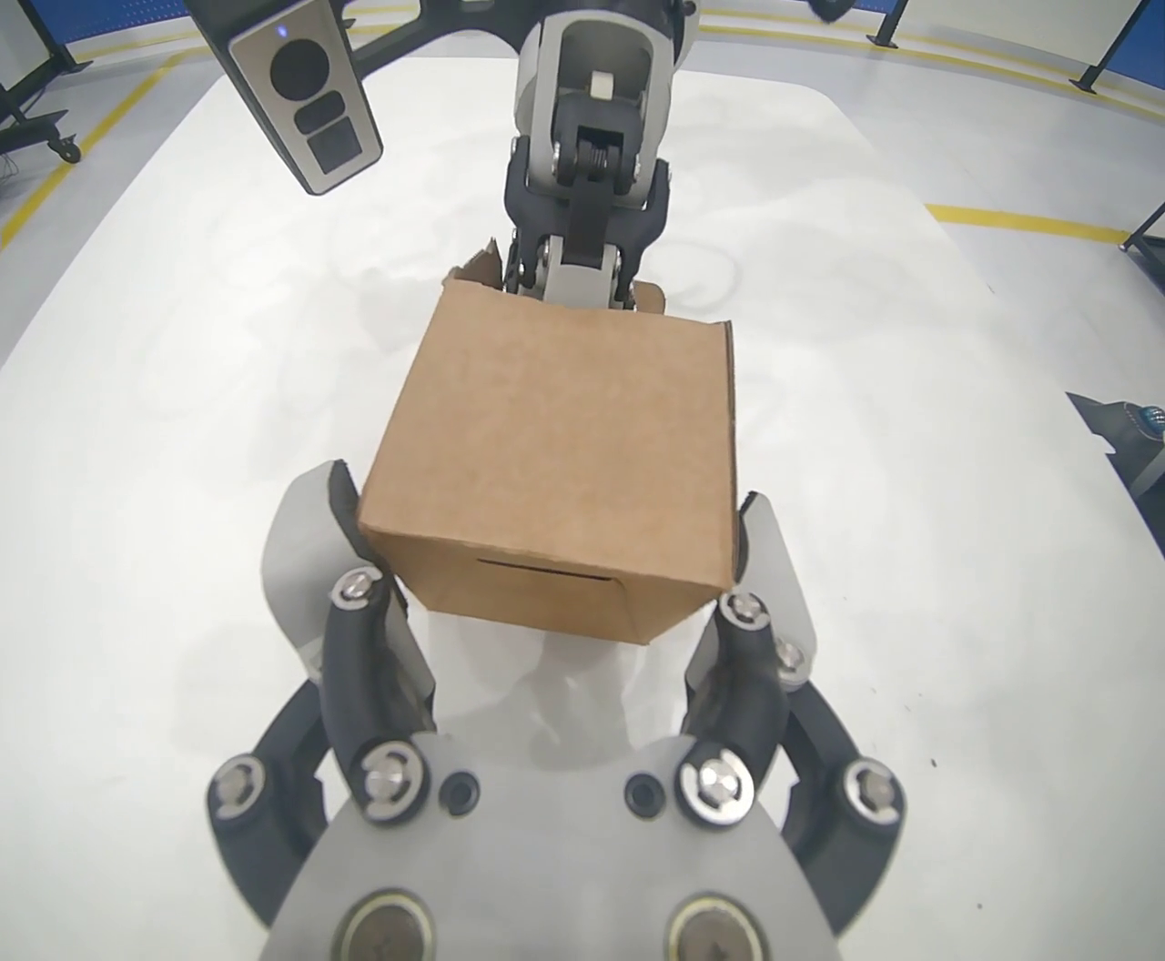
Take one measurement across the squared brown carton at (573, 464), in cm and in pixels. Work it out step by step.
Real span ≈ 7.7 cm
Endpoints: (396, 405), (735, 519)
Span in the image = √((735 − 396)² + (519 − 405)²) = 358 px
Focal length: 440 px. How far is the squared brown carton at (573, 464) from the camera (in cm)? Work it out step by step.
Distance = focal length × real span / span in the image = 440 × 7.7 / 358 = 9.5 cm
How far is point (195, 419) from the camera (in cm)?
19.2
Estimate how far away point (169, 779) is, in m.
0.13
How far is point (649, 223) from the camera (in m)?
0.13
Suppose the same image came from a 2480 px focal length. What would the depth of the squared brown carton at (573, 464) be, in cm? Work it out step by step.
Distance = focal length × real span / span in the image = 2480 × 7.7 / 358 = 53.3 cm
